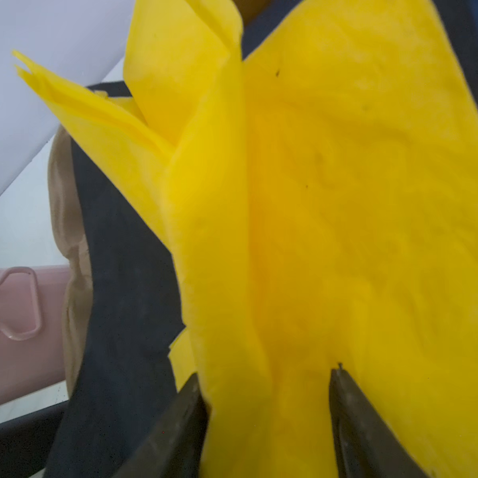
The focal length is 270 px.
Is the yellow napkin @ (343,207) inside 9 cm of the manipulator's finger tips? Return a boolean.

True

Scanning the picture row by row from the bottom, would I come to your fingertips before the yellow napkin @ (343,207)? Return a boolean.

True

